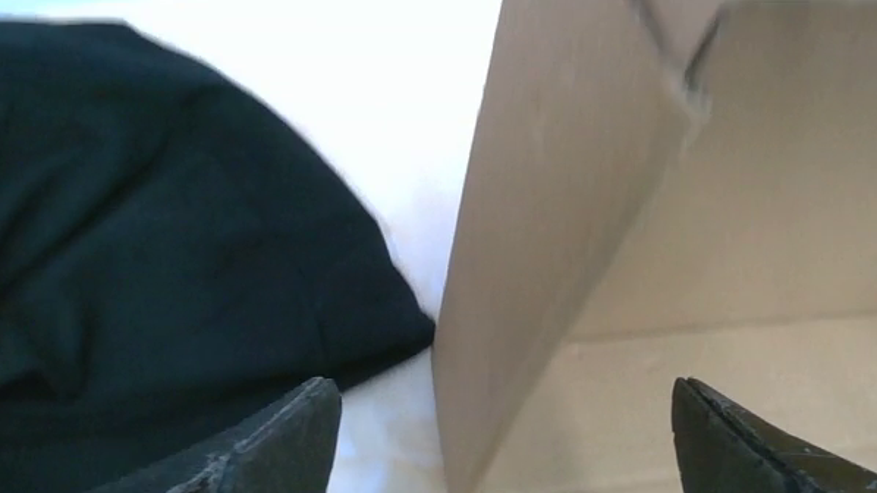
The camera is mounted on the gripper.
How far to the left or right of where the gripper is pointing is the black cloth at pixel (x=93, y=182)?
1. 15.0 centimeters to the right
2. 15.0 centimeters to the left
2.
What's the approach distance from the fingertips to the black cloth at pixel (x=93, y=182)?
1. 10.2 centimeters
2. 28.1 centimeters
3. 17.0 centimeters
1.
